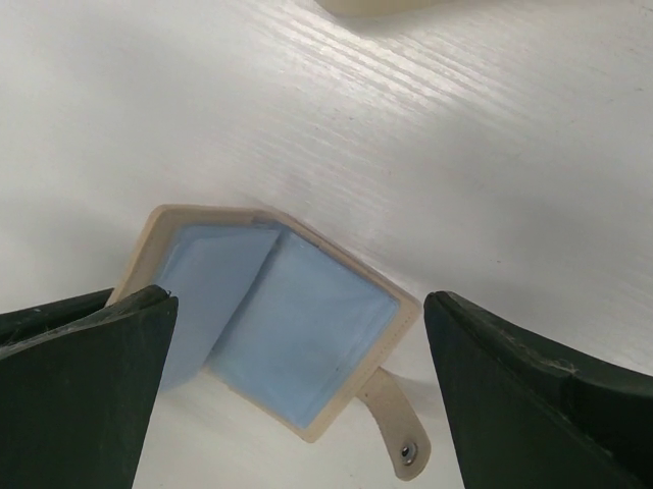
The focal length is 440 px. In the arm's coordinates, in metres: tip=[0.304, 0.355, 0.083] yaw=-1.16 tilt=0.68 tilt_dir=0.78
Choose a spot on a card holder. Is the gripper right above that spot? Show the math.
Card holder: at (295, 320)
Spot straight below the gripper: (342, 245)
Error right in the image ~ -0.023 m
Error up in the image ~ -0.043 m
Image right, in the arm's axes = (cos(yaw), sin(yaw)) = (cos(-1.16), sin(-1.16)) = (0.399, -0.917)
Image up, in the arm's axes = (-sin(yaw), cos(yaw)) = (0.917, 0.399)
Move = error right * image right + error up * image up = -0.023 * (0.399, -0.917) + (-0.043) * (0.917, 0.399) = (-0.049, 0.004) m
New position = tip + move = (0.304, 0.355) + (-0.049, 0.004) = (0.255, 0.359) m
Length of the move = sqrt((-0.049)**2 + 0.004**2) = 0.049 m
Lined up (within 0.02 m)? 0.049 >= 0.02, so no
